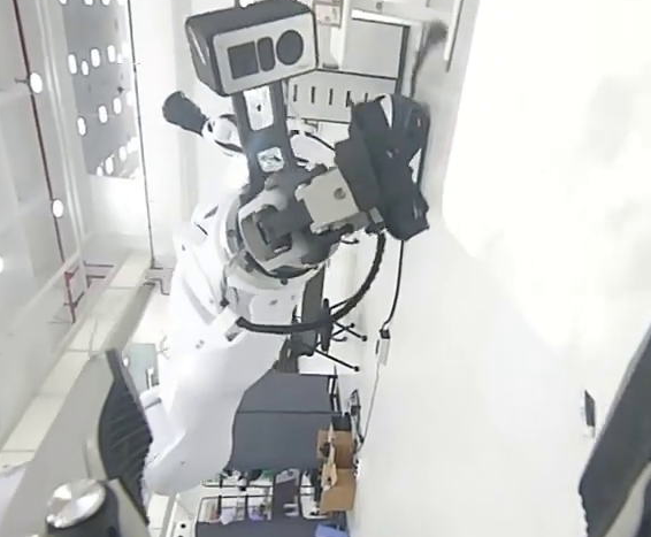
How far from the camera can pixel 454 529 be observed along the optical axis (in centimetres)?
221.0

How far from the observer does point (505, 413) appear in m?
1.831

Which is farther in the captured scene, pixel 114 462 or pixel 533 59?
pixel 533 59

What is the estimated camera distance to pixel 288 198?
0.848ft

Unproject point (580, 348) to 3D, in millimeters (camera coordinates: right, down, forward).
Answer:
(185, 59, 349)

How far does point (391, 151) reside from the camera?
0.223 m

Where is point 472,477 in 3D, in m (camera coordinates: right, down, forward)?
(0.634, 0.904, 2.073)

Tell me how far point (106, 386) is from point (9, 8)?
25.636 ft

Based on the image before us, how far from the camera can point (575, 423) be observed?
1396 millimetres

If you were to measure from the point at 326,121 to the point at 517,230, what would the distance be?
11.165 feet

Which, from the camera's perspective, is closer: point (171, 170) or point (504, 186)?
point (504, 186)

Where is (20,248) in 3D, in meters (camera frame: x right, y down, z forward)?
(-3.545, -0.182, 6.440)

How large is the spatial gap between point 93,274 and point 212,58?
25.755 feet

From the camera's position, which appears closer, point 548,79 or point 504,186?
point 548,79

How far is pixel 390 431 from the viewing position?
11.539 feet

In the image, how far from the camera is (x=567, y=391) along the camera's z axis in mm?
1448

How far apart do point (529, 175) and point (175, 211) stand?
7.182 meters

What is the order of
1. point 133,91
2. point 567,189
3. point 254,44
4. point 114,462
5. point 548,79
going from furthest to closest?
point 133,91 > point 548,79 > point 567,189 > point 254,44 > point 114,462

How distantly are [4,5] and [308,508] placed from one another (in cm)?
642.4

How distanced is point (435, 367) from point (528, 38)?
2339 millimetres

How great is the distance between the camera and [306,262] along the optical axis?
0.266m

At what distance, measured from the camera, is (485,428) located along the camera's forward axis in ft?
6.523

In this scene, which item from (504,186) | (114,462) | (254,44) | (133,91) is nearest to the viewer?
(114,462)
